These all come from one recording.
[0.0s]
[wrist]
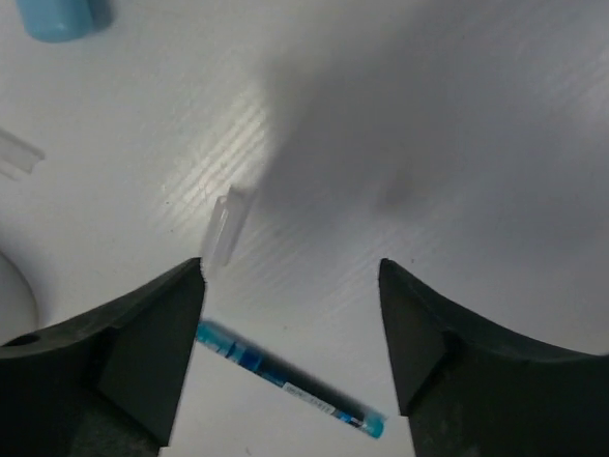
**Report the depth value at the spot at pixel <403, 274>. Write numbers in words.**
thirteen centimetres

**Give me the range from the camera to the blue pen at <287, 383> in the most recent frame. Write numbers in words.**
twenty-one centimetres

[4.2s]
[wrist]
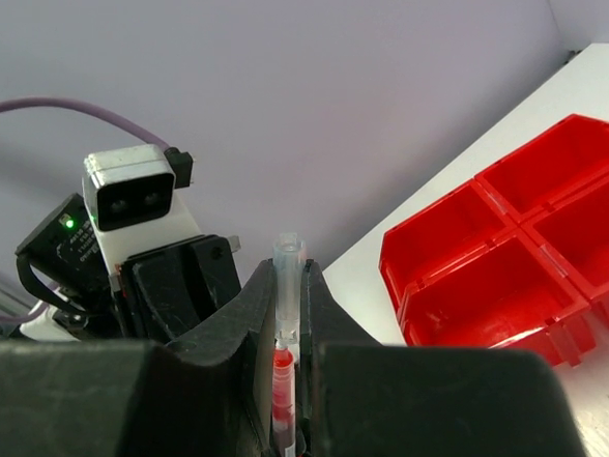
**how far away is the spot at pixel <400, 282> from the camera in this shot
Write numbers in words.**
fifty-six centimetres

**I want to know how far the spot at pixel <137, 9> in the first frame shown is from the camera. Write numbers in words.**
fifteen centimetres

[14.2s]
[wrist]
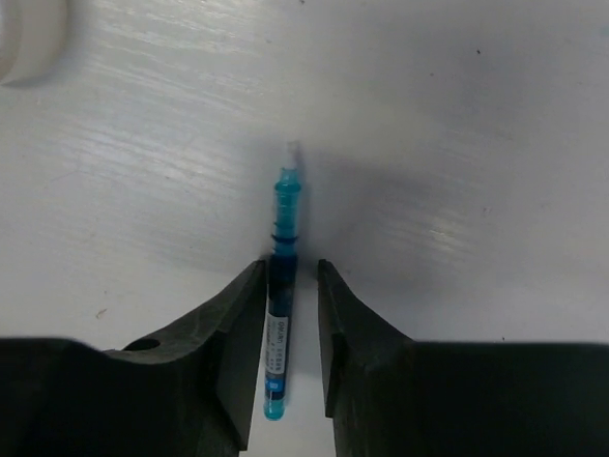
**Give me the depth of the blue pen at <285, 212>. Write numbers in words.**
thirteen centimetres

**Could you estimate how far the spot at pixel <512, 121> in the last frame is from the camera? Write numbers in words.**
twelve centimetres

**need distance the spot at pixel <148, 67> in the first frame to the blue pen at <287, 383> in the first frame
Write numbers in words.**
sixteen centimetres

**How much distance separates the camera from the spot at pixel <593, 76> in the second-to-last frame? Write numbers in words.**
sixty-three centimetres

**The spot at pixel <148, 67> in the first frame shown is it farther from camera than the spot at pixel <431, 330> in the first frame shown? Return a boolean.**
true

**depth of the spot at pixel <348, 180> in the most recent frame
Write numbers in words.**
thirteen centimetres

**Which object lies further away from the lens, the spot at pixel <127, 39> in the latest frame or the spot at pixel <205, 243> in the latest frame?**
the spot at pixel <205, 243> in the latest frame

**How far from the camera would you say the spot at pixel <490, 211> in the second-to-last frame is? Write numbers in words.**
forty-nine centimetres

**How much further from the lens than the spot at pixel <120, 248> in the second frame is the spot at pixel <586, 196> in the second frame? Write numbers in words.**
nineteen centimetres

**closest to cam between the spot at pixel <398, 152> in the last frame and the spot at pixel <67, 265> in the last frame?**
the spot at pixel <398, 152> in the last frame

